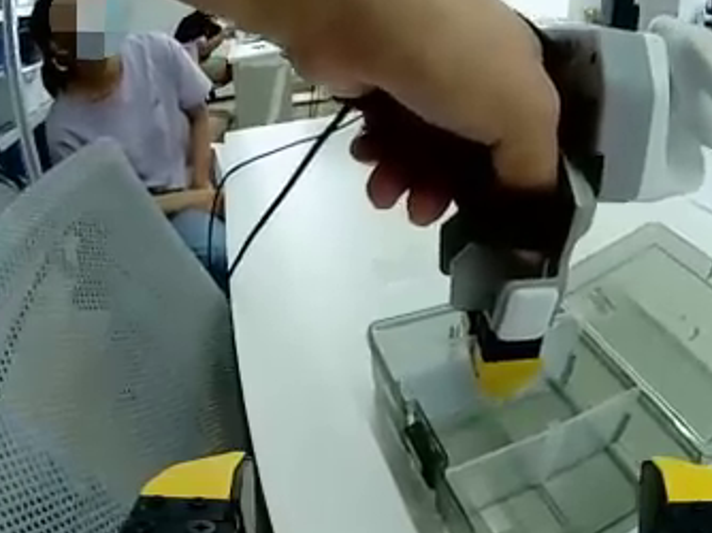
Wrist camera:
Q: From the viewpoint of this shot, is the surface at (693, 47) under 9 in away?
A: yes
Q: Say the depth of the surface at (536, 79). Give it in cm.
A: about 12.3 cm
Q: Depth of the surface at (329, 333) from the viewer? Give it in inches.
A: about 12.8 in
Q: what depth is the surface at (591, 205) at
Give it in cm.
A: about 13.7 cm
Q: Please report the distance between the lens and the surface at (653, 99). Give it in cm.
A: about 11.7 cm
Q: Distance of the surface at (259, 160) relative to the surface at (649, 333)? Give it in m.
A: about 0.551 m
